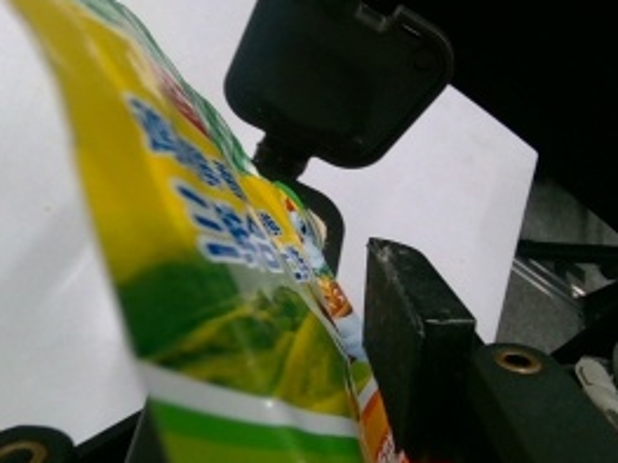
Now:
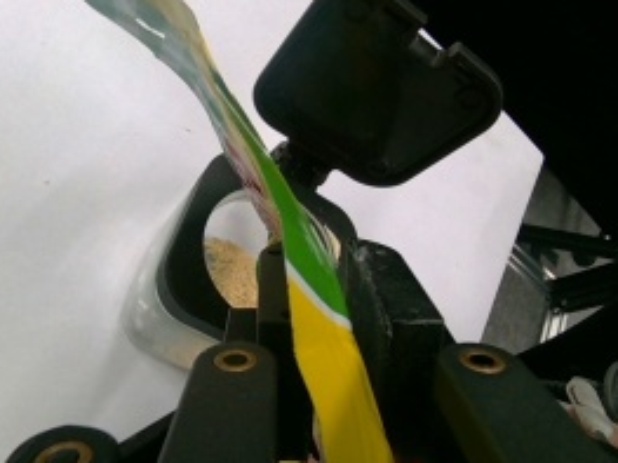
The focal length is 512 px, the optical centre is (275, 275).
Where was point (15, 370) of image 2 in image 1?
[23, 384]
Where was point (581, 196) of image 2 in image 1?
[596, 208]
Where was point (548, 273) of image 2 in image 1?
[577, 290]
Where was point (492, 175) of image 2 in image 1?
[486, 174]
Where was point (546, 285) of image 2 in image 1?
[577, 302]
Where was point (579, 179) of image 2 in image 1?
[586, 187]
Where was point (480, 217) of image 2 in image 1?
[479, 214]
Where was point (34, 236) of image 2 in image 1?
[36, 258]
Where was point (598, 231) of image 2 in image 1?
out of view
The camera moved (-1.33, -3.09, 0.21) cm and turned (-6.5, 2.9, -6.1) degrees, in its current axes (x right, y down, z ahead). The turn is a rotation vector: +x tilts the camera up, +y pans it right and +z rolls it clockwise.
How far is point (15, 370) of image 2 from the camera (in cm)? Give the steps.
Same point in image 1: (23, 384)
Lens distortion: small
With the camera's turn undone = (23, 384) rotated by (6.5, -2.9, 6.1) degrees = (-13, 298)
Parallax in y = 298 - 370 = -72 px
Pixels from centre = 298 - 275 = 23 px
Depth = (focal length · move down - pixels from centre · move ahead) / parallax = (512 · (-3.09) - 23 · 0.21) / (-72) = (-1582.08 - 4.83) / (-72) = -1586.91 / (-72) = 22.0 cm
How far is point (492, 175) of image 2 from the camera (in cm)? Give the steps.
Same point in image 1: (486, 174)
Lens distortion: small
With the camera's turn undone = (486, 174) rotated by (6.5, -2.9, 6.1) degrees = (474, 137)
Parallax in y = 137 - 175 = -38 px
Pixels from centre = 137 - 275 = -138 px
Depth = (focal length · move down - pixels from centre · move ahead) / parallax = (512 · (-3.09) - (-138) · 0.21) / (-38) = (-1582.08 - (-28.98)) / (-38) = -1553.1 / (-38) = 40.9 cm
